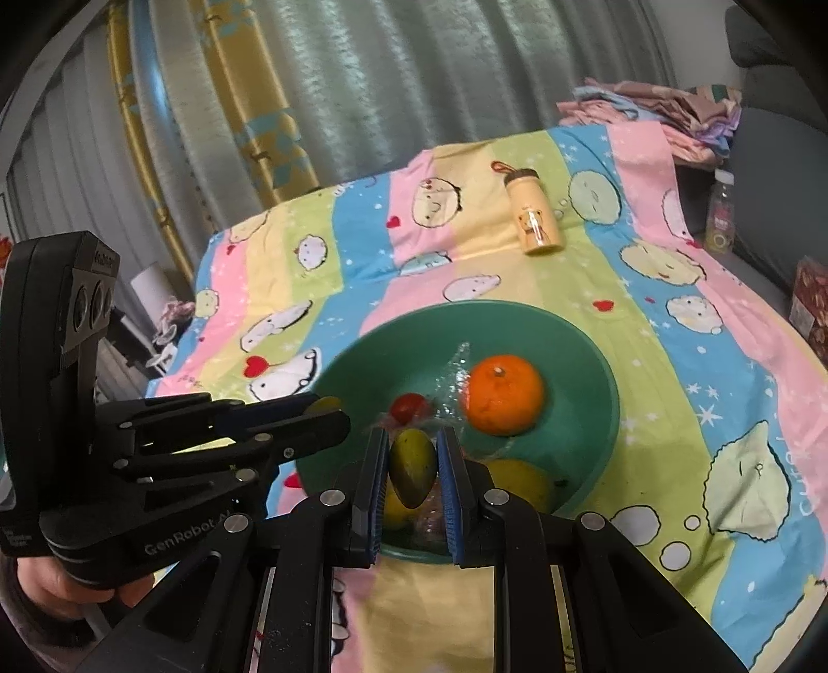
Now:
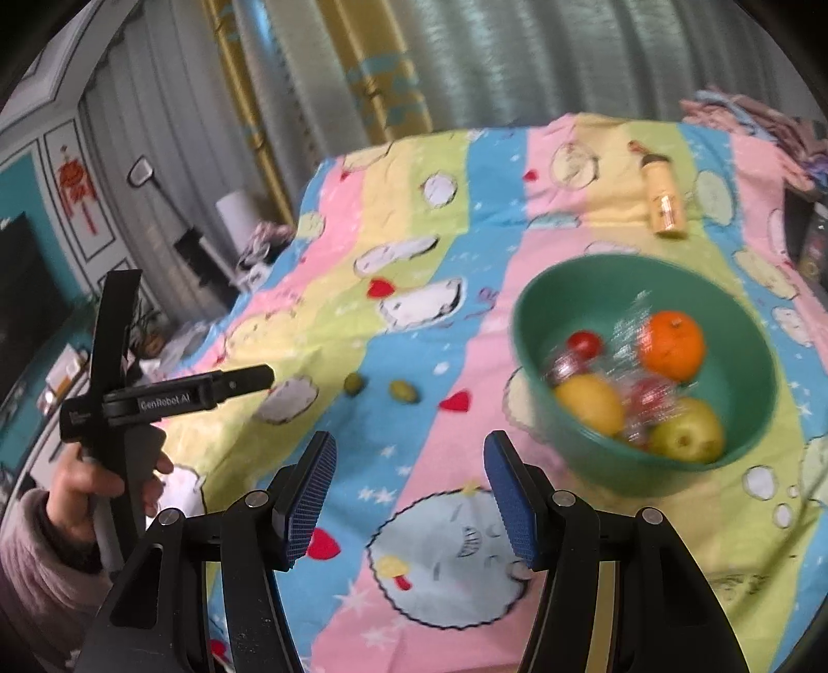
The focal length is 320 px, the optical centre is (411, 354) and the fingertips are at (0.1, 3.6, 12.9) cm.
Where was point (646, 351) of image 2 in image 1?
[466, 408]
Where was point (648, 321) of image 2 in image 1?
[467, 375]
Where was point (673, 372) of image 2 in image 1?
[497, 426]
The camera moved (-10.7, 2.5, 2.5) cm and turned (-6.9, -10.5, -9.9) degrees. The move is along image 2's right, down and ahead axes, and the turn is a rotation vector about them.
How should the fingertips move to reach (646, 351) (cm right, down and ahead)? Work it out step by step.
Same point in image 1: (466, 408)
Lens distortion: too large to triangulate
Estimated depth ≈ 20.2 cm
Right of the camera ≈ 18.5 cm
Down from the camera ≈ -0.2 cm
From the fingertips = (right, down, depth) - fingertips = (18.5, -0.2, 20.2) - (0.1, 3.6, 12.9) = (18.4, -3.8, 7.3) cm
If I closed now, would that point be between the fingertips? no
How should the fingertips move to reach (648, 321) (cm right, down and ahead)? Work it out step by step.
Same point in image 1: (467, 375)
Lens distortion: too large to triangulate
Estimated depth ≈ 20.7 cm
Right of the camera ≈ 19.3 cm
Down from the camera ≈ -2.7 cm
From the fingertips = (right, down, depth) - fingertips = (19.3, -2.7, 20.7) - (0.1, 3.6, 12.9) = (19.2, -6.3, 7.8) cm
If I closed now, would that point be between the fingertips? no
